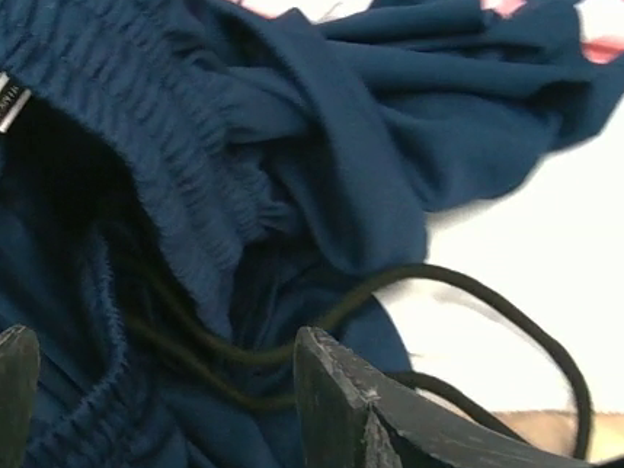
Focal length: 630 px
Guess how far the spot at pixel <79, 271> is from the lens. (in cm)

19.2 centimeters

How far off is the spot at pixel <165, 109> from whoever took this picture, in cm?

16.5 centimeters

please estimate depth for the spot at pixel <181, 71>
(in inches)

6.9 inches

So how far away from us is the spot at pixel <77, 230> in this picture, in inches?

7.8 inches

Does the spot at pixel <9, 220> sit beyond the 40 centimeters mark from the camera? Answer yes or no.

no

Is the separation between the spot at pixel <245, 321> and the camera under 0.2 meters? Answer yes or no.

no

